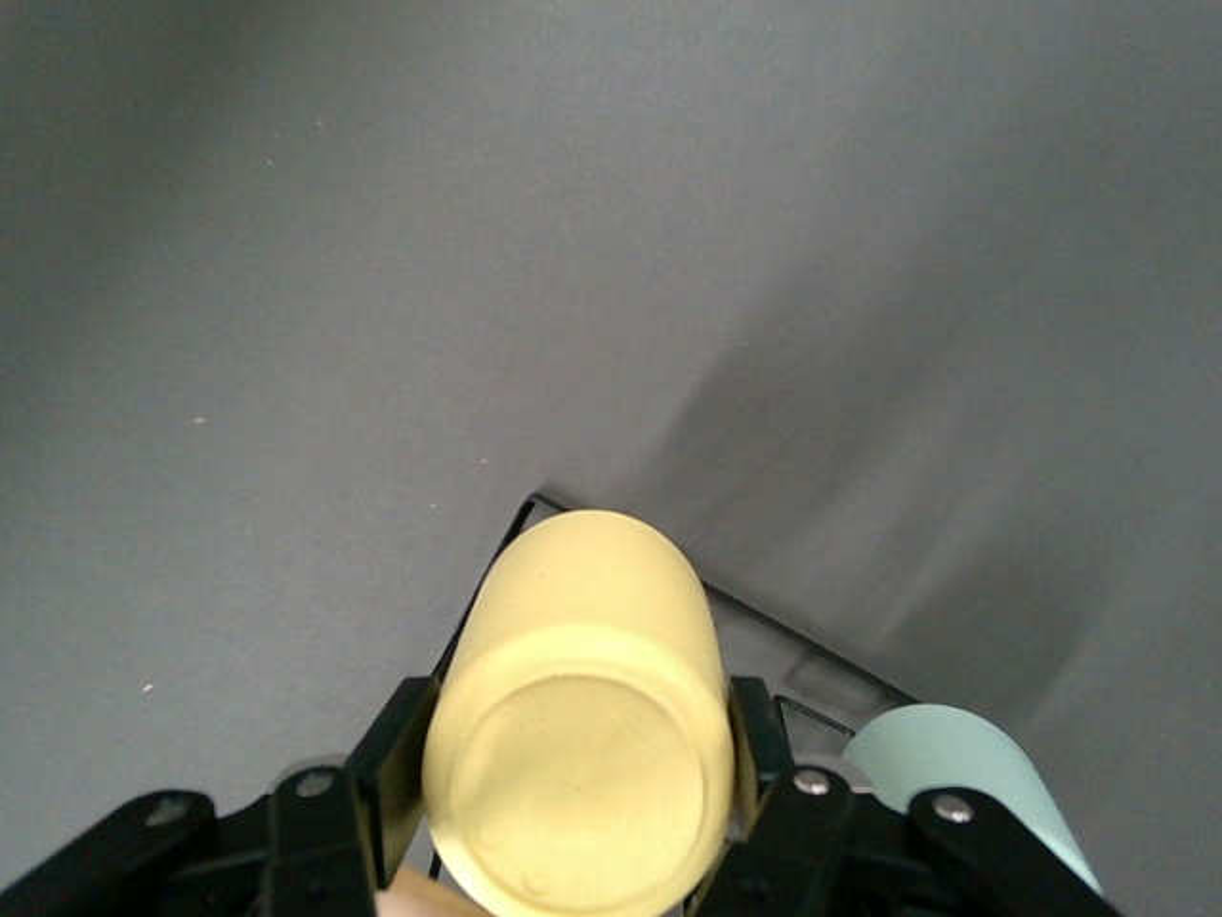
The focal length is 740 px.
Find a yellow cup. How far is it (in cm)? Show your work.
Location: (581, 746)
Endpoints: (434, 713), (726, 713)
Size in the image = 726 - 434 = 292 px
Actual size ≈ 5.4 cm
Depth = focal length × actual size / size in the image = 740 × 5.4 / 292 = 13.7 cm
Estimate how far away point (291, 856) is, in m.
0.091
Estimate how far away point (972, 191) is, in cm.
31.9
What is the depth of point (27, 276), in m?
0.322
